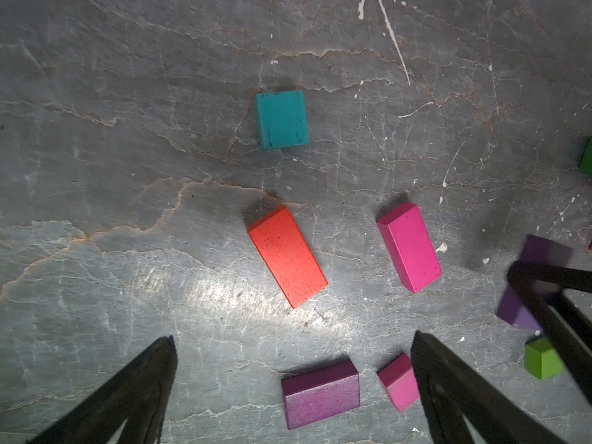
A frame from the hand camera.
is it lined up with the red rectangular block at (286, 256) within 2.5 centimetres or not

Yes.

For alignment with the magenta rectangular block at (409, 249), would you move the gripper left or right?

Right.

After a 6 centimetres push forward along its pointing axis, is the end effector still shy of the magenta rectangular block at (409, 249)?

Yes.

